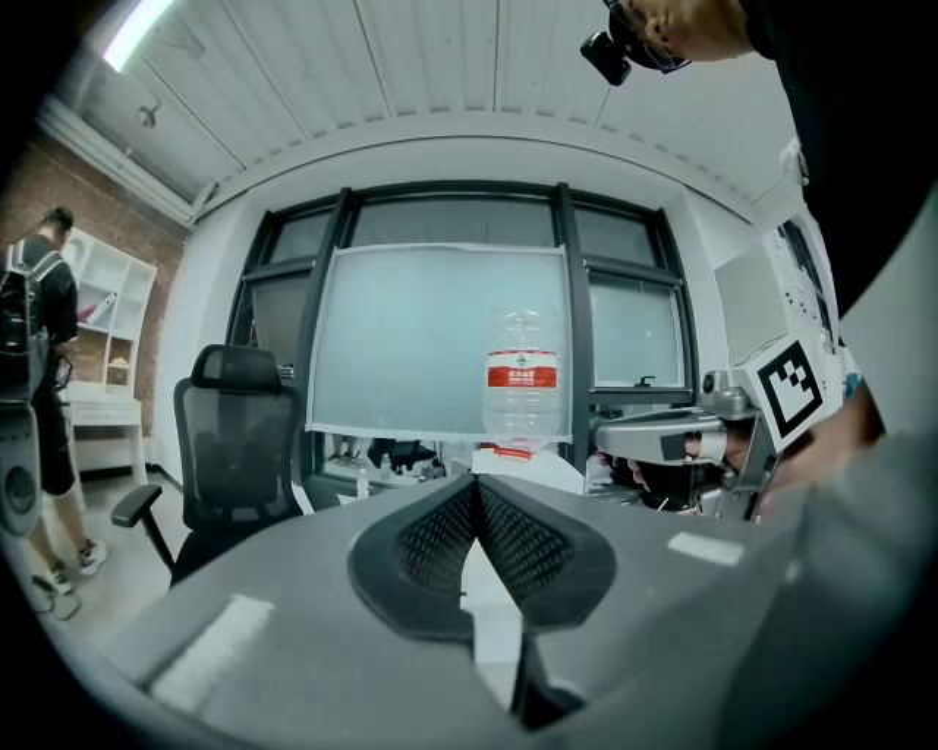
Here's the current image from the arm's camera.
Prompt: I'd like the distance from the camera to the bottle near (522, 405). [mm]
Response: About 569 millimeters.

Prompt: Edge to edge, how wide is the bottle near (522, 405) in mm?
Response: Looks like 203 millimeters.

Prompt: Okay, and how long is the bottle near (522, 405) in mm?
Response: I'd put the bottle near (522, 405) at 403 millimeters.

